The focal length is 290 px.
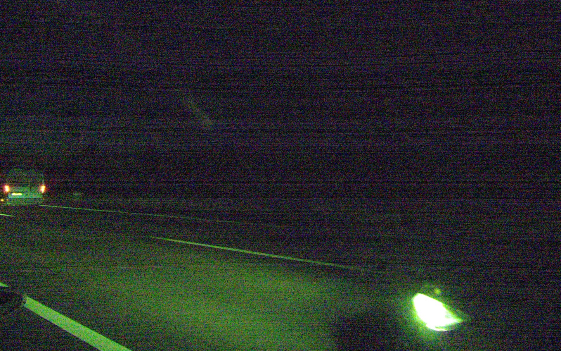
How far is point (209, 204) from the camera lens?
18.8 m

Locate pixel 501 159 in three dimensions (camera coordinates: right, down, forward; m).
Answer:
(16.40, -1.54, 21.34)

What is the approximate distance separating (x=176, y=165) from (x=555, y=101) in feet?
146

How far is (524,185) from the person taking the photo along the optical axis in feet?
64.5

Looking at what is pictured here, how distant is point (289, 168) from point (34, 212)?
32548 millimetres

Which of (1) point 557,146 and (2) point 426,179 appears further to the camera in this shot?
(2) point 426,179

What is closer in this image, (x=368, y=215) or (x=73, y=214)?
(x=368, y=215)

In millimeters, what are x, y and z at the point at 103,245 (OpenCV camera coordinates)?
(-4447, 1563, 7184)

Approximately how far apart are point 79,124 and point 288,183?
70.3 meters

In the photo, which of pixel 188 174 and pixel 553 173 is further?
pixel 188 174

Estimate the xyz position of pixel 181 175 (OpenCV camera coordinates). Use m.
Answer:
(-15.63, -0.81, 44.82)

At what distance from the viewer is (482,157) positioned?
21.7 metres

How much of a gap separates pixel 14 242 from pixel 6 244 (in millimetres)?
276

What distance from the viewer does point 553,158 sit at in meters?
16.6

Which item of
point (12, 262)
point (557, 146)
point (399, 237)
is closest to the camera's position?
point (12, 262)

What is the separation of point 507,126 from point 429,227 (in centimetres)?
1570

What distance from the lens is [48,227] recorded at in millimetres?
10200

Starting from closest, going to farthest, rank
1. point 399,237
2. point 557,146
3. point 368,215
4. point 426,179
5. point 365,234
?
point 399,237, point 365,234, point 368,215, point 557,146, point 426,179

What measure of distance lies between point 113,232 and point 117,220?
3.57 m

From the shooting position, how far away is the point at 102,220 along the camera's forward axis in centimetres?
1227

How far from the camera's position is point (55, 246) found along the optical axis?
703 centimetres

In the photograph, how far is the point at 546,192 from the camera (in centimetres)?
1858

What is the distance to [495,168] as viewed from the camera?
2167cm
